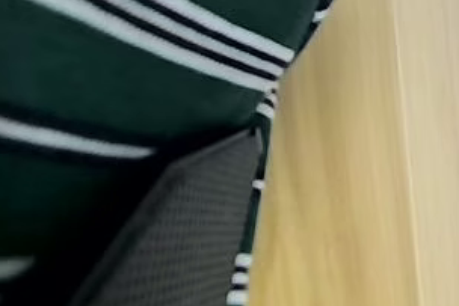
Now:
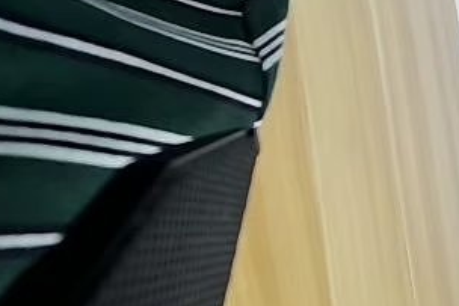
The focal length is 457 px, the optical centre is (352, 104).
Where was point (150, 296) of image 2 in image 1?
on the gripper
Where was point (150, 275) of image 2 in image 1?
on the gripper
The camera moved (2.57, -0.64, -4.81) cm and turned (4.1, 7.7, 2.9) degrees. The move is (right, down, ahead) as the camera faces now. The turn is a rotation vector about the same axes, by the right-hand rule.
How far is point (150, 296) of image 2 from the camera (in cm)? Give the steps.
In image 1: it moves with the camera, so can't triangulate
Depth ≈ 6.3 cm
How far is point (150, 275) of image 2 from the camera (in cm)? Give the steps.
In image 1: it moves with the camera, so can't triangulate
Depth ≈ 6.3 cm
